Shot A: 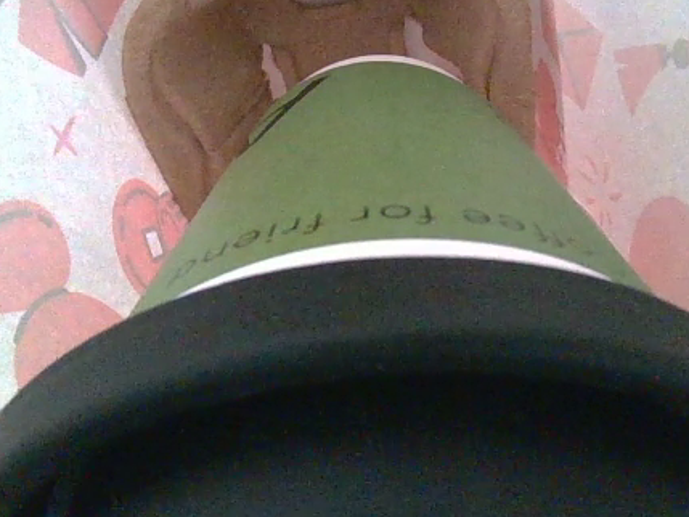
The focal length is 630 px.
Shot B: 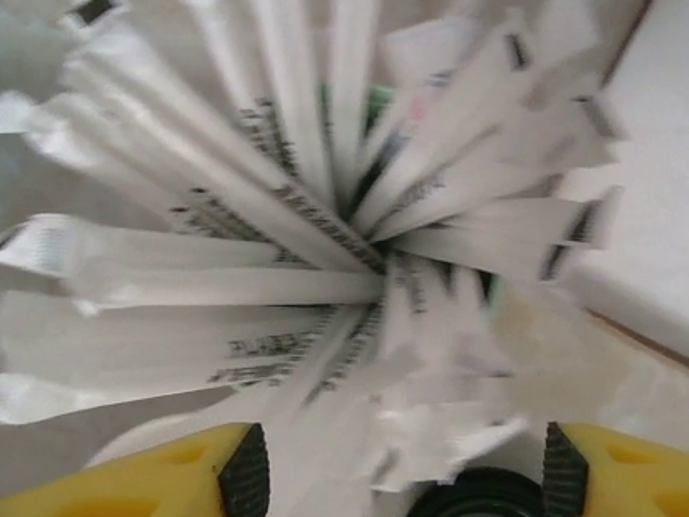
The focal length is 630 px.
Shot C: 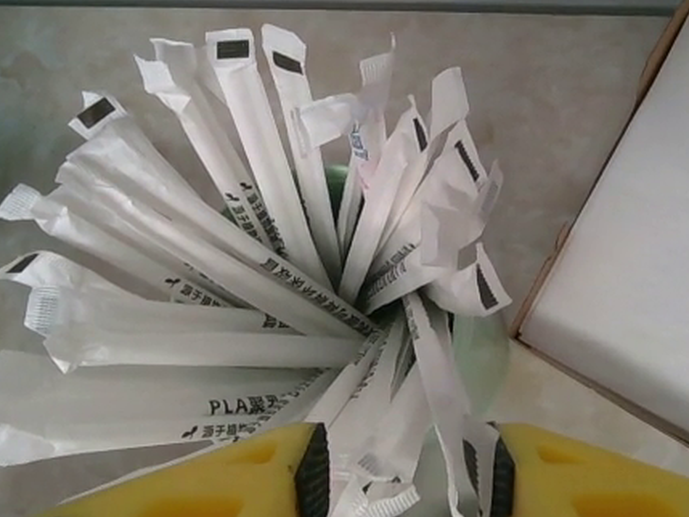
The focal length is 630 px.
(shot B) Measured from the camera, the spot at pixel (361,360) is 19.1 cm away.
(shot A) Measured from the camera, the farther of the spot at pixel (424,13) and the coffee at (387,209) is the spot at pixel (424,13).
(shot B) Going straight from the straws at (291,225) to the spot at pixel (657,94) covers 20.0 cm.
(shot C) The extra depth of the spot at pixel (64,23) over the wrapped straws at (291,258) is 26.3 cm.
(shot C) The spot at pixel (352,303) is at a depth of 25.7 cm.
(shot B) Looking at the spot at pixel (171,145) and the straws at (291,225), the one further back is the straws at (291,225).
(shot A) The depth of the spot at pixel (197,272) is 7.3 cm.
